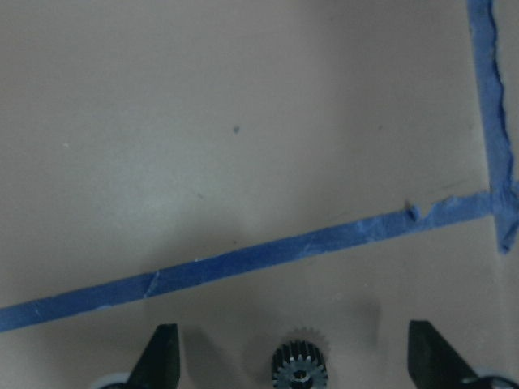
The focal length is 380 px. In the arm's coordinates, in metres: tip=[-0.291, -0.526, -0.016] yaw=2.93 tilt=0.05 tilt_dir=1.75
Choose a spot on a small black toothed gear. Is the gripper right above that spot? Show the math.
Small black toothed gear: at (298, 361)
Spot straight below the gripper: (290, 330)
Offset right in the image ≈ 0.001 m
Offset up in the image ≈ -0.004 m
Image right, in the arm's axes = (cos(yaw), sin(yaw)) = (cos(2.93), sin(2.93)) = (-0.978, 0.210)
Image up, in the arm's axes = (-sin(yaw), cos(yaw)) = (-0.210, -0.978)
Move = offset right · image right + offset up · image up = 0.001 · (-0.978, 0.210) + (-0.004) · (-0.210, -0.978) = (0.000, 0.004) m
Target = tip + move = (-0.291, -0.526) + (0.000, 0.004) = (-0.291, -0.522) m
Distance to move = √(0.000² + 0.004²) = 0.004 m
Lined up (within 0.02 m)? 0.004 < 0.02, so yes
